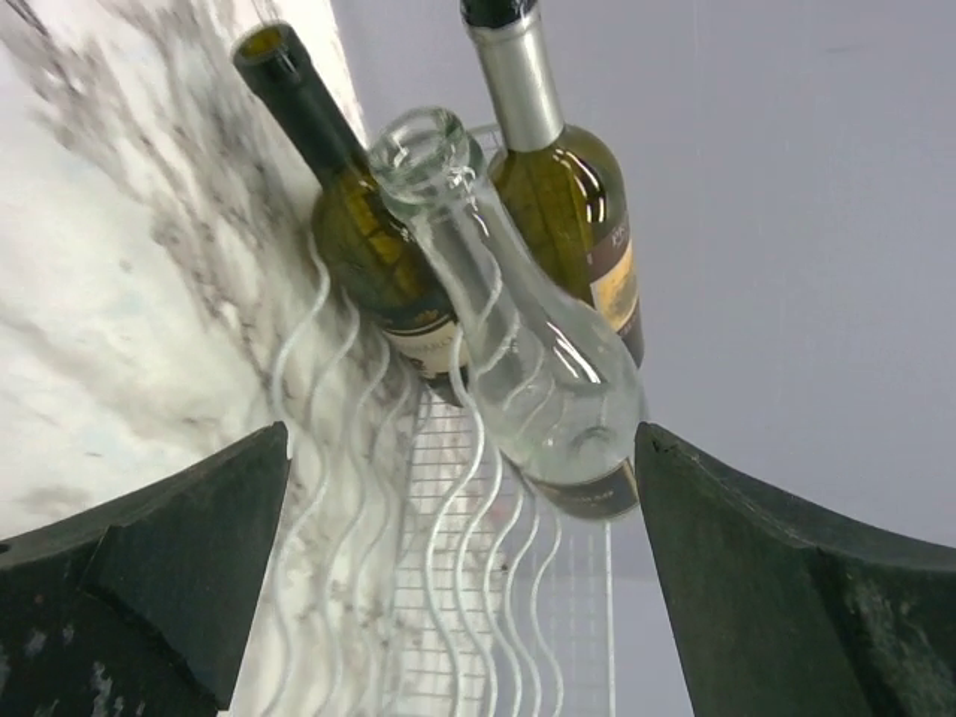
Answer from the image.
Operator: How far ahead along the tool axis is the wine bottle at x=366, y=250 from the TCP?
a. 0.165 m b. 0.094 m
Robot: a
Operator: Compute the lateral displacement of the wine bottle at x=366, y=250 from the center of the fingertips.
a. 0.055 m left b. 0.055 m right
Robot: a
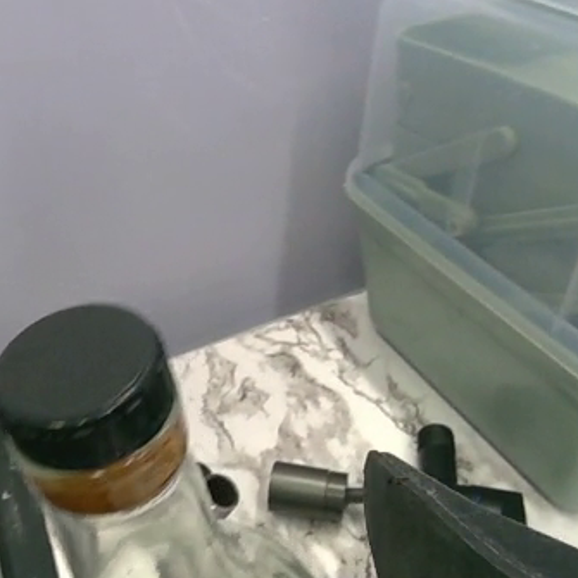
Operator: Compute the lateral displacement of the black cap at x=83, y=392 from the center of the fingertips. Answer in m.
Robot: 0.010 m left
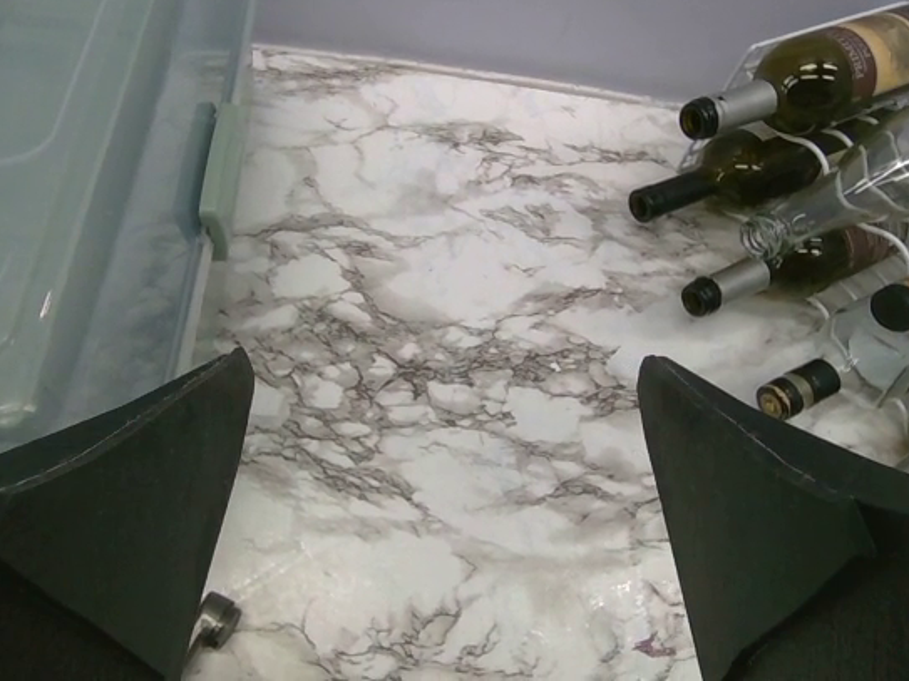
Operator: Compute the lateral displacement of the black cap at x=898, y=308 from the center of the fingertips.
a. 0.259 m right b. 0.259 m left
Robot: a
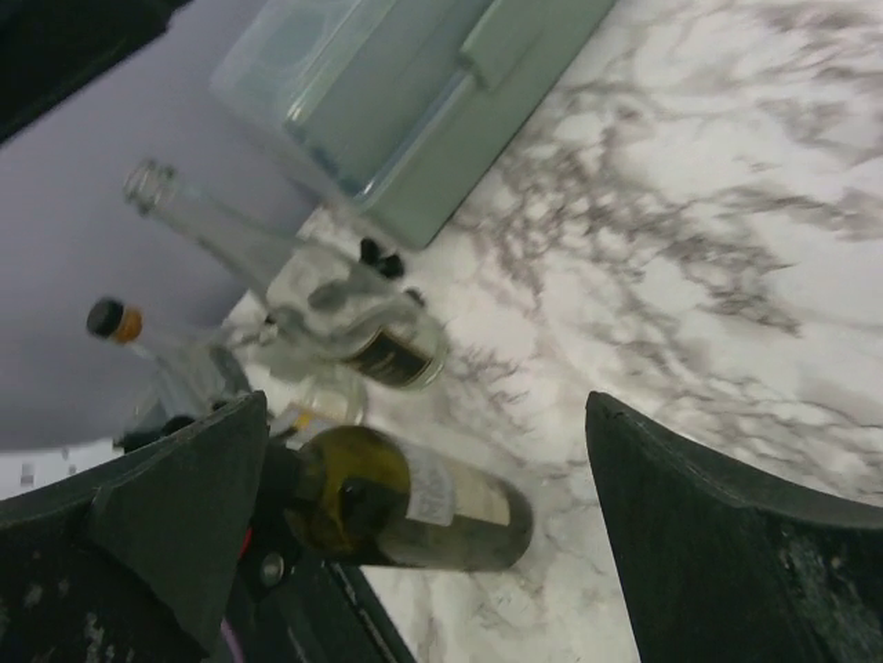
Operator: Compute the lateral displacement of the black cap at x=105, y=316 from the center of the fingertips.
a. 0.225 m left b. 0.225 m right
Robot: a
